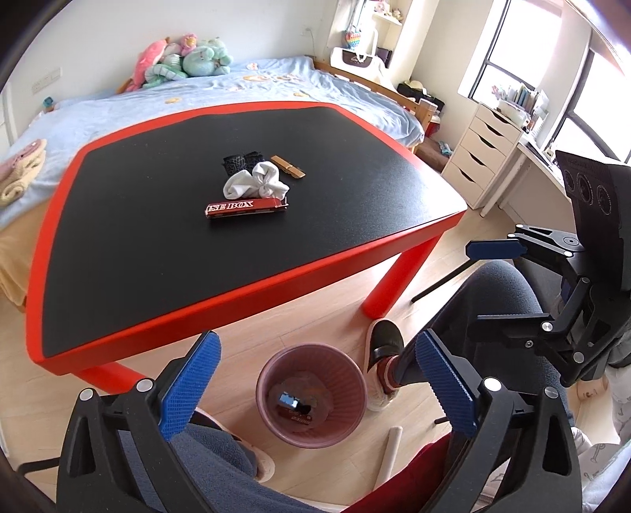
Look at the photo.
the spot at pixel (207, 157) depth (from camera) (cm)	32.2
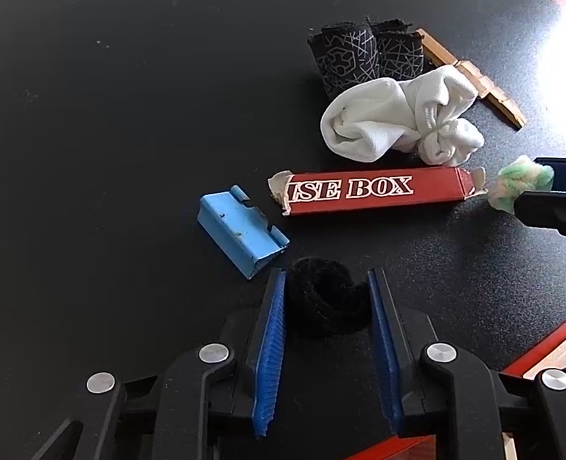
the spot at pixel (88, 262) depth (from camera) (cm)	13.4
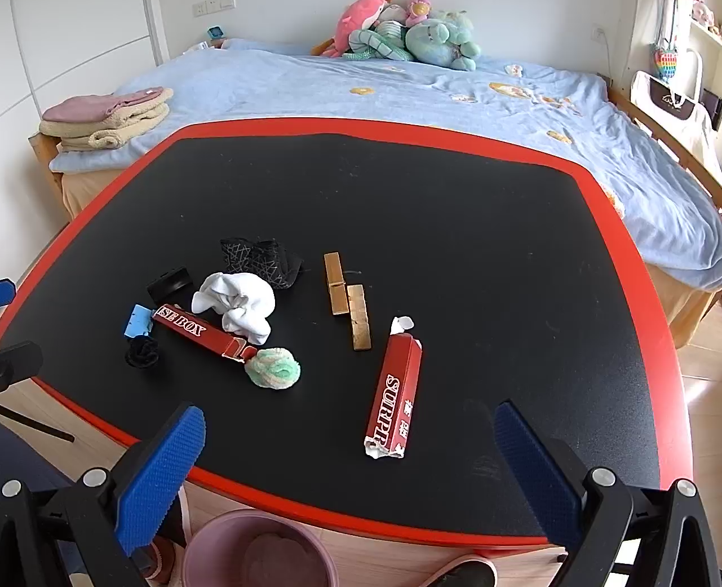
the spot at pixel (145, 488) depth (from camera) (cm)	6.4
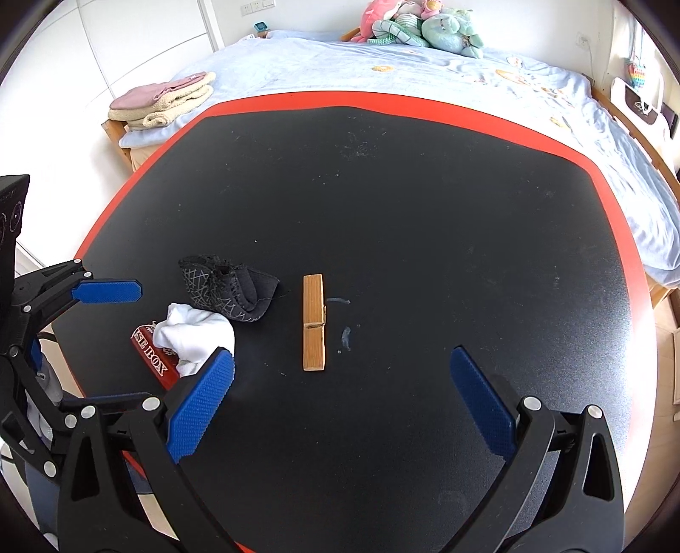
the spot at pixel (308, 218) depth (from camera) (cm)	20.7
